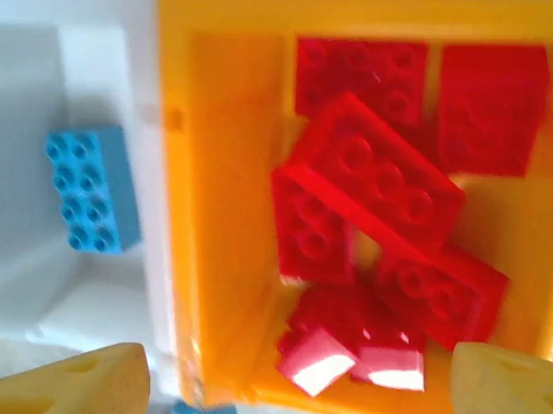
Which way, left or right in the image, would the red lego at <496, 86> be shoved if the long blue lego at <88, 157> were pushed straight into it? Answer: right
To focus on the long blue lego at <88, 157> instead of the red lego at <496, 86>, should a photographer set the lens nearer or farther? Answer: farther
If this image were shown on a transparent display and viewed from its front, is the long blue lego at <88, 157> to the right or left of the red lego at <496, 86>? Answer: left
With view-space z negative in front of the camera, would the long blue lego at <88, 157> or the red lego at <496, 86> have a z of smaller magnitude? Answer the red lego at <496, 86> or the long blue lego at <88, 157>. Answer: the red lego
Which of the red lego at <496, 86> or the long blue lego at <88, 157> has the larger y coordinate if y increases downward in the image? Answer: the long blue lego
